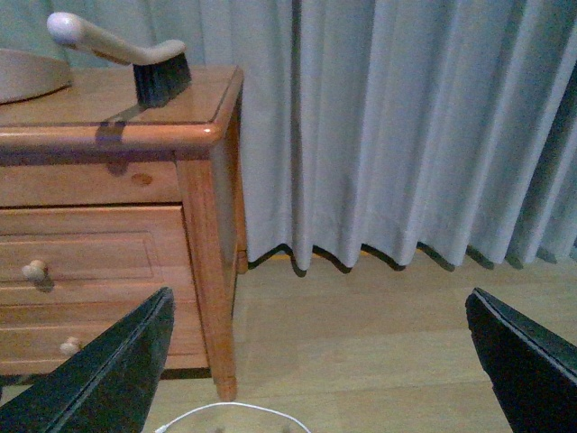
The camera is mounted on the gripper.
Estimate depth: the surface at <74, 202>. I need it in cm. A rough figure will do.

41 cm

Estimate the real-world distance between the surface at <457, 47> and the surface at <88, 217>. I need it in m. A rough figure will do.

0.68 m

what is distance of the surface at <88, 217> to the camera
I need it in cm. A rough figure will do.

42 cm

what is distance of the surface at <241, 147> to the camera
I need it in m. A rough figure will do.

0.79 m

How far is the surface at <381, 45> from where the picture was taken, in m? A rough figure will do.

0.66 m

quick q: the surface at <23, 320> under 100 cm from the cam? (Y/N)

Y

